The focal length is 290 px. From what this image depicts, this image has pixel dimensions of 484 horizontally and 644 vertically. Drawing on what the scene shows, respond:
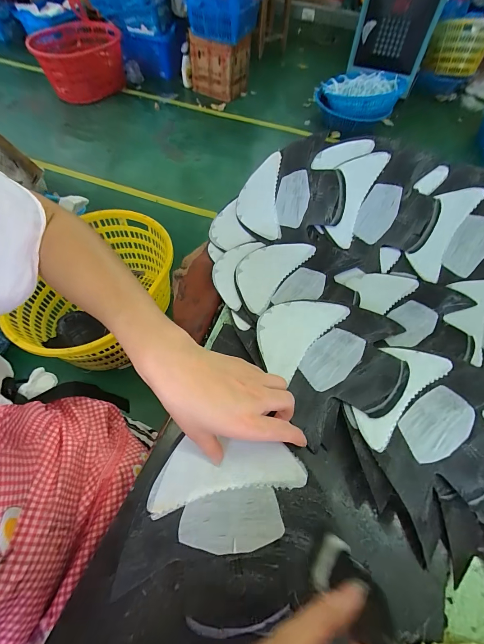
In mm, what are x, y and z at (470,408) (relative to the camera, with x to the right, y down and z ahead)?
(247, 93, 312)

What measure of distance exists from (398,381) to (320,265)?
0.201 meters

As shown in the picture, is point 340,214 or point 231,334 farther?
point 340,214

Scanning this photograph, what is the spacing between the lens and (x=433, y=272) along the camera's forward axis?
435 millimetres

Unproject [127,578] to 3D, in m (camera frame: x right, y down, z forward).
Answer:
(-0.097, 0.218, 0.254)

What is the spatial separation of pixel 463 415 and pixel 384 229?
28.2cm

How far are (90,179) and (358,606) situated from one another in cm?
223.3

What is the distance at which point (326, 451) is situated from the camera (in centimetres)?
30.8

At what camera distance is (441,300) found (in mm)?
411

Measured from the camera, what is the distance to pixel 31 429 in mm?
307

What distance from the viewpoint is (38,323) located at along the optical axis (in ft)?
3.687

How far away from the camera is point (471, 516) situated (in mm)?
283

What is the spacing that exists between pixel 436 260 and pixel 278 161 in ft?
0.973

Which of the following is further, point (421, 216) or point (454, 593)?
point (421, 216)

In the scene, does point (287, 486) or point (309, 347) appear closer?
point (287, 486)

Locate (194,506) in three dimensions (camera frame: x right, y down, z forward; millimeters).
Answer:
(-44, 175, 281)

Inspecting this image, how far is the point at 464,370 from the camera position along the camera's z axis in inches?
13.37

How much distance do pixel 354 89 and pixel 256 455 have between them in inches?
110.93

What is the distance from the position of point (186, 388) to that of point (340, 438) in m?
0.185

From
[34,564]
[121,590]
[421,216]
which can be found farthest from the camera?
[421,216]

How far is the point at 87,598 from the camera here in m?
0.250

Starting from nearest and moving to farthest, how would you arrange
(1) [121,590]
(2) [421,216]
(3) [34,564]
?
(1) [121,590] → (3) [34,564] → (2) [421,216]

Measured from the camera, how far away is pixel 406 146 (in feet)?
1.432
